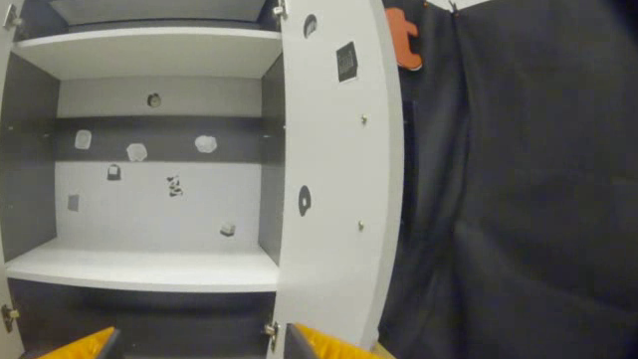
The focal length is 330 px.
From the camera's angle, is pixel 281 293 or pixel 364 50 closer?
pixel 364 50

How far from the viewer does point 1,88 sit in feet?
0.936

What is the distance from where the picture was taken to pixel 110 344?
99 mm

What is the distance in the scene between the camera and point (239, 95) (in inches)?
28.13

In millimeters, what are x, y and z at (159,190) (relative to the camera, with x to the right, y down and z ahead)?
(-357, 26, 653)

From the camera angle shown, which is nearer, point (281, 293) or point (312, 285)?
point (312, 285)

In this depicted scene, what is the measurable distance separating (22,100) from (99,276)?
0.393 m

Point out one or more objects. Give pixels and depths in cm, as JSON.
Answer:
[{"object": "open cabinet", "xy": [151, 263], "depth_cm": 52.4}]

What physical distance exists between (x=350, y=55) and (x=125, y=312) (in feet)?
2.400

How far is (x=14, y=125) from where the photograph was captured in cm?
34.3

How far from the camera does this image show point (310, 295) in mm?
361

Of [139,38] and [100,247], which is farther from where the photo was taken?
[100,247]

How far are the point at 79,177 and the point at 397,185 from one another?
0.680m

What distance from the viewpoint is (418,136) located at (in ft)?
3.456

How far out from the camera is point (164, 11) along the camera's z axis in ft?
1.878

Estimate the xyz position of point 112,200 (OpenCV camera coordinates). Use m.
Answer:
(-0.461, 0.051, 0.609)

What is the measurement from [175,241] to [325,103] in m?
0.537

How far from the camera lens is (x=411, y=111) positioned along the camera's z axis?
3.410 ft
